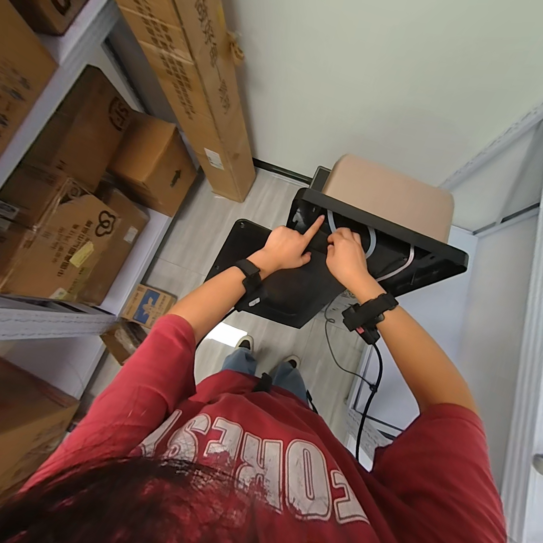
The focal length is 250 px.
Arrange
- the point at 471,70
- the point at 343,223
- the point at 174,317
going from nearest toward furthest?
the point at 174,317 → the point at 343,223 → the point at 471,70

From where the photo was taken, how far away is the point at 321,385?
4.525ft

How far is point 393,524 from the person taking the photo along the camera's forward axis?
0.22 m

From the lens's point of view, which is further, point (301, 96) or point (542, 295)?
point (301, 96)

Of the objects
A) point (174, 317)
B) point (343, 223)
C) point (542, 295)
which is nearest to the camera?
point (174, 317)

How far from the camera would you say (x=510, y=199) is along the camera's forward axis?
1216 mm

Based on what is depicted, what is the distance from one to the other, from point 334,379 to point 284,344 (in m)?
0.33

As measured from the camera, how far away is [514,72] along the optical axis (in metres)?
0.94

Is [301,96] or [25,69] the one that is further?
[301,96]

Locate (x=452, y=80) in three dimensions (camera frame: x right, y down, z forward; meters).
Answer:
(0.778, -0.820, 1.057)

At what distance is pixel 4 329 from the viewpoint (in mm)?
813

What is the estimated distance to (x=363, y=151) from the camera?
136.8 centimetres

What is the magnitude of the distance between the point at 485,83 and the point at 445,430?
54.42 inches

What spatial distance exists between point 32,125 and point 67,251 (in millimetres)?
416

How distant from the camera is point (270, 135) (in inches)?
55.63

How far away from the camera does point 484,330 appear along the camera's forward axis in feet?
4.04

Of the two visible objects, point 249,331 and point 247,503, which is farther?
point 249,331

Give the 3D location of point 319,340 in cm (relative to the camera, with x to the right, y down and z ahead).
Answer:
(28.1, 39.9, 143.1)

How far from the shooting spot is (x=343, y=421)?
1.26 metres

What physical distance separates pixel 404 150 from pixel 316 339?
1.13 m

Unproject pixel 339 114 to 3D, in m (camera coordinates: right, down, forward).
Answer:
(0.363, -0.842, 1.315)

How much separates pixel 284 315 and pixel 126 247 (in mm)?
1088

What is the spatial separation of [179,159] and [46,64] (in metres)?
0.64
